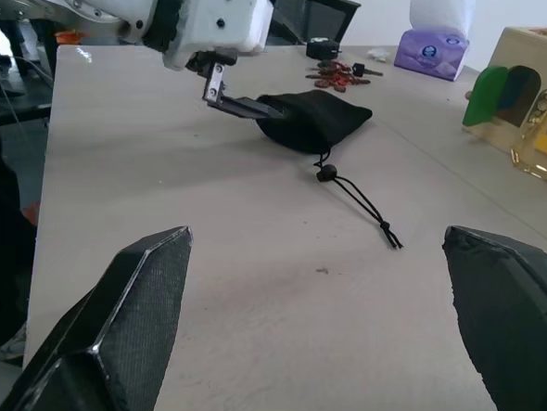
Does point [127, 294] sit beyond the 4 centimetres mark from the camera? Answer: yes
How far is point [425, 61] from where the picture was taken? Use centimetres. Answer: 64
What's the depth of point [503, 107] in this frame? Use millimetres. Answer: 416
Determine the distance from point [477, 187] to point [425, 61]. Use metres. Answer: 0.36
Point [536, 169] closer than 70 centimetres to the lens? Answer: yes
